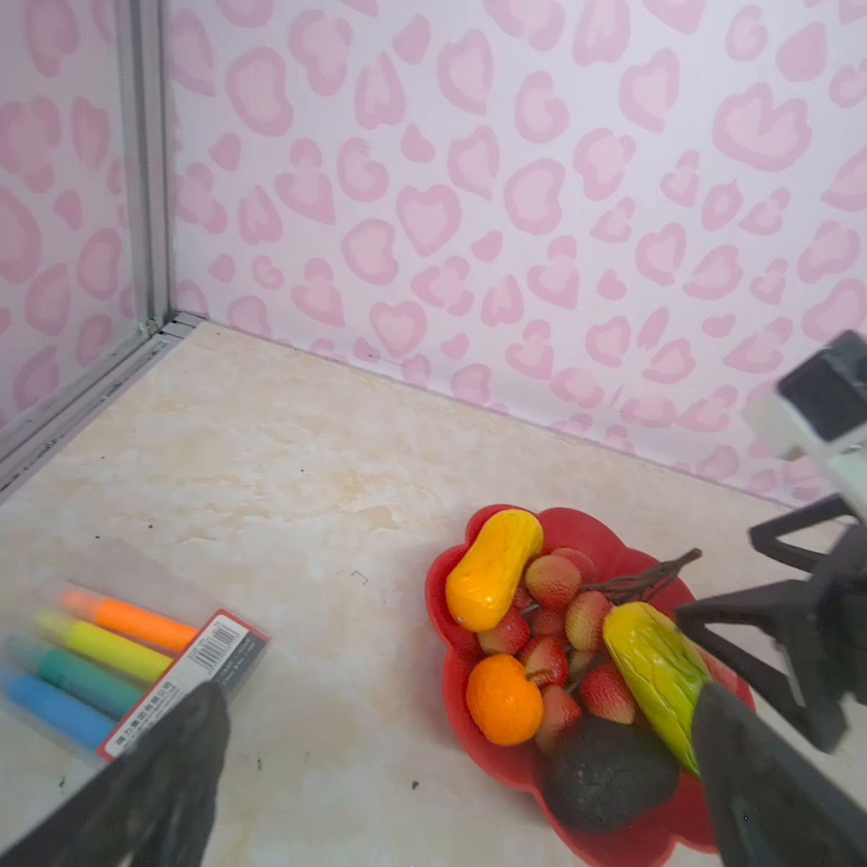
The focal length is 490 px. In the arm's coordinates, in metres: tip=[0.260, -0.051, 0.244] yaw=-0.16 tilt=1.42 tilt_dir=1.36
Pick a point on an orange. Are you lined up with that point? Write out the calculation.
Orange: pixel (504, 696)
Where the gripper would land if lowered straight down: below the image
Offset right in the image ≈ 0.096 m
Offset up in the image ≈ 0.111 m
Image right, in the arm's axes = (cos(yaw), sin(yaw)) = (cos(-0.16), sin(-0.16)) = (0.987, -0.159)
Image up, in the arm's axes = (-sin(yaw), cos(yaw)) = (0.159, 0.987)
Move = offset right · image right + offset up · image up = 0.096 · (0.987, -0.159) + 0.111 · (0.159, 0.987) = (0.112, 0.094) m
Goal = tip + move = (0.260, -0.051) + (0.112, 0.094) = (0.372, 0.043) m
Length of the move = √(0.112² + 0.094²) = 0.146 m
Lined up (within 0.02 m)? 0.146 ≥ 0.02, so no
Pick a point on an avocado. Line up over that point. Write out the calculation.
Avocado: pixel (610, 771)
Where the gripper would land if lowered straight down: below the image
Offset right in the image ≈ 0.153 m
Offset up in the image ≈ 0.073 m
Image right, in the arm's axes = (cos(yaw), sin(yaw)) = (cos(-0.16), sin(-0.16)) = (0.987, -0.159)
Image up, in the arm's axes = (-sin(yaw), cos(yaw)) = (0.159, 0.987)
Move = offset right · image right + offset up · image up = 0.153 · (0.987, -0.159) + 0.073 · (0.159, 0.987) = (0.163, 0.048) m
Goal = tip + move = (0.260, -0.051) + (0.163, 0.048) = (0.423, -0.003) m
Length of the move = √(0.163² + 0.048²) = 0.170 m
Already lined up (within 0.02 m)? 0.170 ≥ 0.02, so no
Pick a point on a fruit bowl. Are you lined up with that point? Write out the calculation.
Fruit bowl: pixel (673, 829)
Where the gripper would land if lowered straight down: below the image
Offset right in the image ≈ 0.198 m
Offset up in the image ≈ 0.056 m
Image right, in the arm's axes = (cos(yaw), sin(yaw)) = (cos(-0.16), sin(-0.16)) = (0.987, -0.159)
Image up, in the arm's axes = (-sin(yaw), cos(yaw)) = (0.159, 0.987)
Move = offset right · image right + offset up · image up = 0.198 · (0.987, -0.159) + 0.056 · (0.159, 0.987) = (0.204, 0.024) m
Goal = tip + move = (0.260, -0.051) + (0.204, 0.024) = (0.464, -0.027) m
Length of the move = √(0.204² + 0.024²) = 0.205 m
Lined up (within 0.02 m)? 0.205 ≥ 0.02, so no
